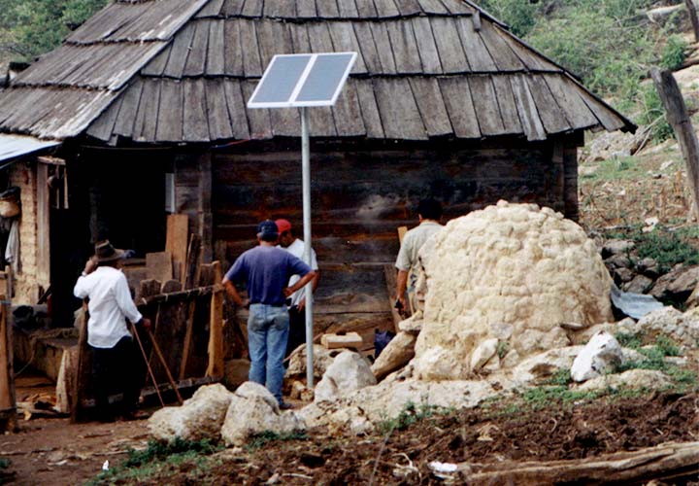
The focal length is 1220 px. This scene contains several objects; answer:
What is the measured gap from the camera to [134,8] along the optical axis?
16.0 m

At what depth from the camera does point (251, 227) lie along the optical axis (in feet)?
42.2

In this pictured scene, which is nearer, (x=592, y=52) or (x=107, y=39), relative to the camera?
(x=107, y=39)

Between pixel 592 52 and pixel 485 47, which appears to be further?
pixel 592 52

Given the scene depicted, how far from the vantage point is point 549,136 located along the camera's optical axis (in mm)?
13000

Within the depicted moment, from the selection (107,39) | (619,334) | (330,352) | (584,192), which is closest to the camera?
(619,334)

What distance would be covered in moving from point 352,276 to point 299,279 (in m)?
2.68

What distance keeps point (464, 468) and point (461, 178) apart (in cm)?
730

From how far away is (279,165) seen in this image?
1291 cm

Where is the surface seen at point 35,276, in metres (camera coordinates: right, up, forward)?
(-3.85, -0.41, 14.91)

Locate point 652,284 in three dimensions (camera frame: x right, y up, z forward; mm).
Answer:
(3360, -457, 13477)

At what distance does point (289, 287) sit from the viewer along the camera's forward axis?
10664 millimetres

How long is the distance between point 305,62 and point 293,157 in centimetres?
264

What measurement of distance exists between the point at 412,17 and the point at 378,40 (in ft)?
1.98

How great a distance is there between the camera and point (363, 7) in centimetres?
1398

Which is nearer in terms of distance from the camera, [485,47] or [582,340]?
[582,340]

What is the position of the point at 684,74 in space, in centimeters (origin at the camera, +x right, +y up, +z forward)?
(731, 367, 2652)

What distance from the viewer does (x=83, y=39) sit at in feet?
52.5

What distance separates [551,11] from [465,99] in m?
20.1

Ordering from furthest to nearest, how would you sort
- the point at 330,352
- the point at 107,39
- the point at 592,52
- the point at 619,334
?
the point at 592,52, the point at 107,39, the point at 330,352, the point at 619,334

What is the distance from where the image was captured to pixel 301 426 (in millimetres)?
8273

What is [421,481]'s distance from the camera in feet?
20.9

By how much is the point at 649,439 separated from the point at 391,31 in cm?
803
